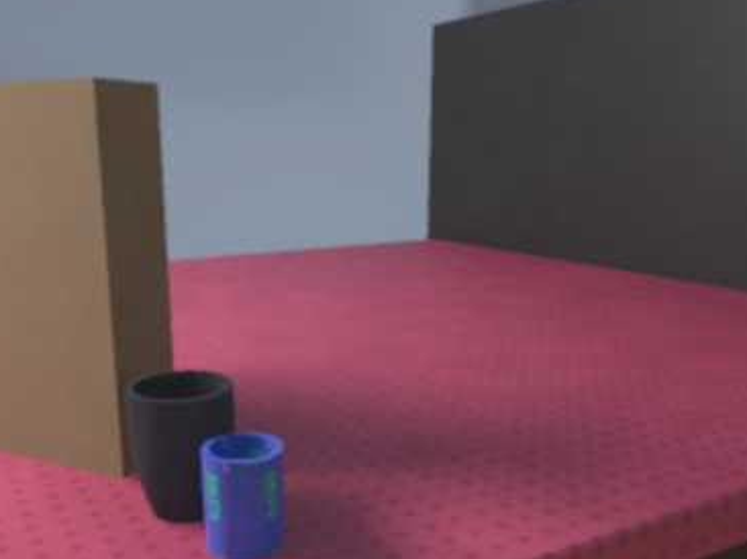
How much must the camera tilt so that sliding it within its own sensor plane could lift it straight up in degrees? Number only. 10
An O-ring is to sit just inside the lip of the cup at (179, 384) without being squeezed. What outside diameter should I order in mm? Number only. 42
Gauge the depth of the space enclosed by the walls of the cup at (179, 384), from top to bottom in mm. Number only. 53
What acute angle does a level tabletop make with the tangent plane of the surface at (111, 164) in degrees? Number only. 90
